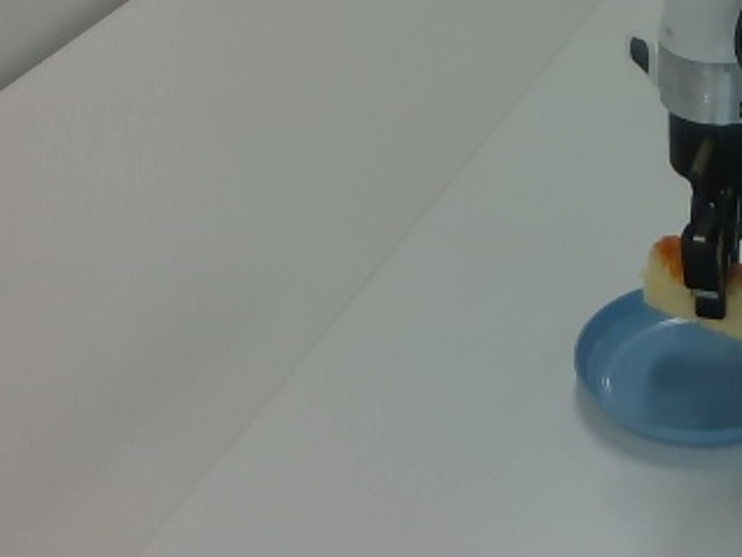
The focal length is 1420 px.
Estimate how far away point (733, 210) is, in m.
1.027
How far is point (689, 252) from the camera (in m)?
1.004
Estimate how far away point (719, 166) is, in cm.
98.8
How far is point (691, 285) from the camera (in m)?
1.036
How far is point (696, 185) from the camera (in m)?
1.003
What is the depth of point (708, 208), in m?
1.011
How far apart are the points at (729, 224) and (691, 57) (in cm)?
14.5
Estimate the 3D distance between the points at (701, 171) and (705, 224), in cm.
3.8
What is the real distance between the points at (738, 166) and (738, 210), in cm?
4.7
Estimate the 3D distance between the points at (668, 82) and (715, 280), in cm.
15.0
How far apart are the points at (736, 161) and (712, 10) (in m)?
0.119
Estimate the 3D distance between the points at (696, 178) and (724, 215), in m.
0.038
